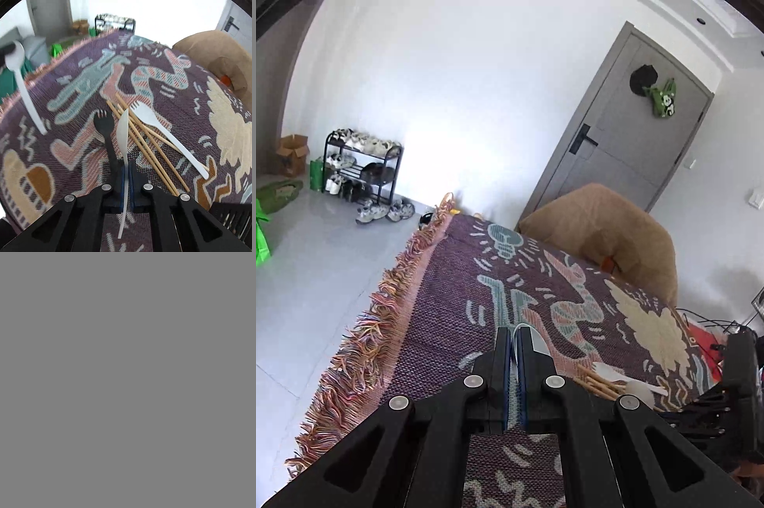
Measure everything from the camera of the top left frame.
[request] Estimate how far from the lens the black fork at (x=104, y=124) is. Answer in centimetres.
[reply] I'd say 18.2 cm.
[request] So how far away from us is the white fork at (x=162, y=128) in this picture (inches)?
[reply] 7.2 in, roughly.
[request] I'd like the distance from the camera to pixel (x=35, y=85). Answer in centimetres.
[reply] I'd say 21.5 cm.
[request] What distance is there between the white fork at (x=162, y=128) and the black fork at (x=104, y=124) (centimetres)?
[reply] 9.1 cm or so.
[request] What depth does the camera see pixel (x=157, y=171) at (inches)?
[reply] 6.1 in, roughly.
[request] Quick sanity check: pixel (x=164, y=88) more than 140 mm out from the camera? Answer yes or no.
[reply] Yes
